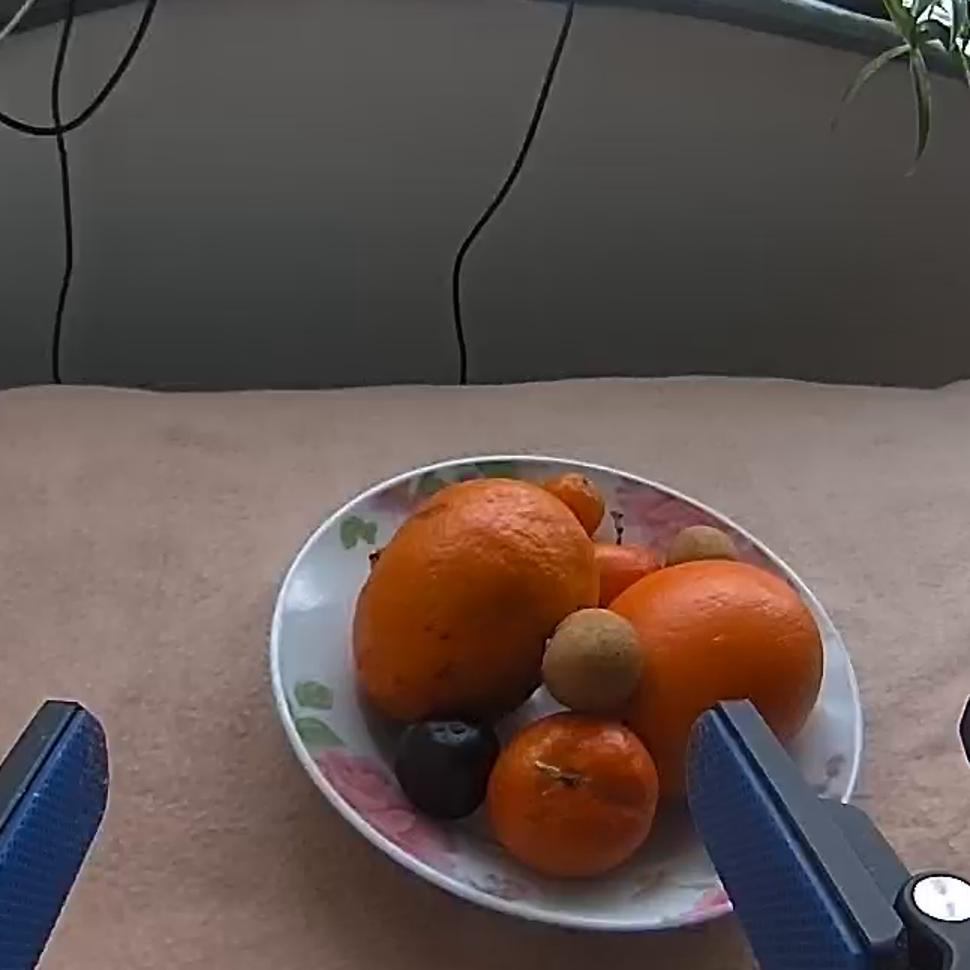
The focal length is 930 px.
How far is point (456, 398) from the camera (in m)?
0.416
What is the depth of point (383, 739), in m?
0.247
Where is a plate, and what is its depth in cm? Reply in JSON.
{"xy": [669, 882], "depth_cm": 21.0}
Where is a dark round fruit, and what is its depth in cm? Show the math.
Location: (444, 759)
Edge pixels: (396, 753), (487, 779)
Span in pixels = sqrt((487 - 396)^2 + (779 - 753)^2) = 95 px
Actual span ≈ 2.3 cm
Depth = focal length * actual span / span in pixels = 930 * 2.3 / 95 = 22.5 cm
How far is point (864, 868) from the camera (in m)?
0.077
